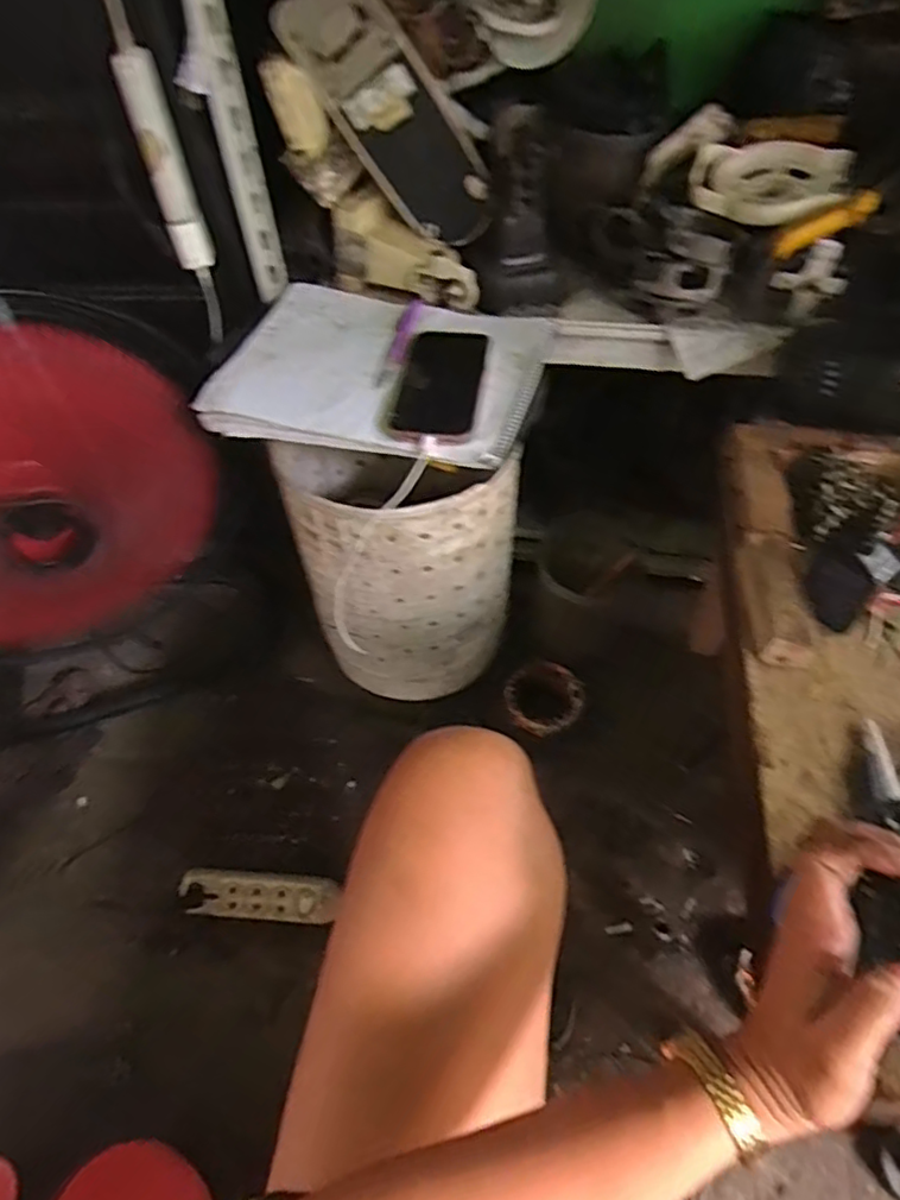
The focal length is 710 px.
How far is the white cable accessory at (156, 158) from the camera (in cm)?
67.7
